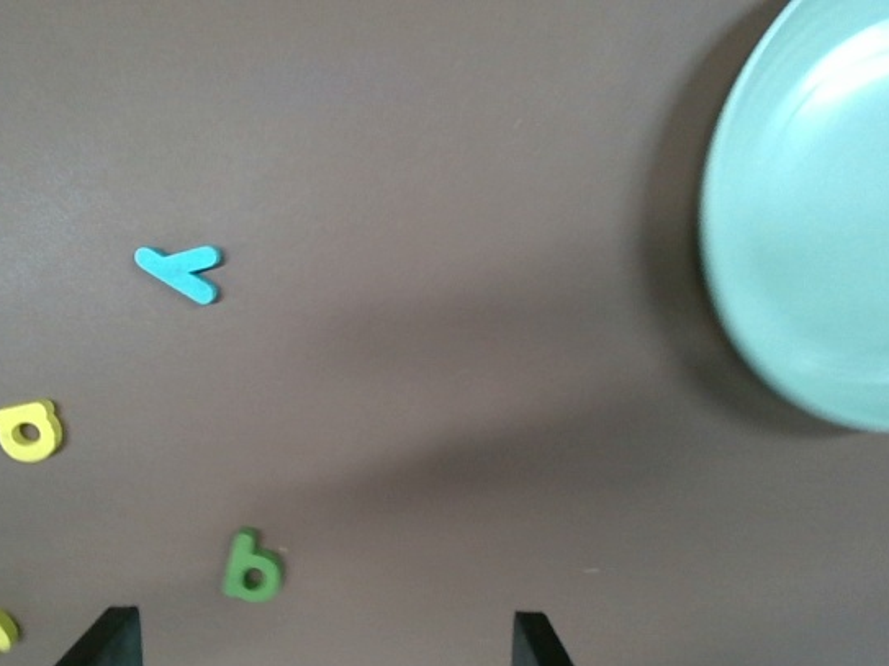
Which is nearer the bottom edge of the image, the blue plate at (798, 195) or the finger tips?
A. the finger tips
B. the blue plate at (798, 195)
A
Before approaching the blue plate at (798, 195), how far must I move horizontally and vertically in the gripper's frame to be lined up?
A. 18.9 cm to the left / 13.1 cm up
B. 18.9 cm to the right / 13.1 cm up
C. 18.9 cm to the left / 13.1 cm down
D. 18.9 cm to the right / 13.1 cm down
B
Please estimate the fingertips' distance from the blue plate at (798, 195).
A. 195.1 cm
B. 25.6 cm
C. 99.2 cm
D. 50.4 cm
B
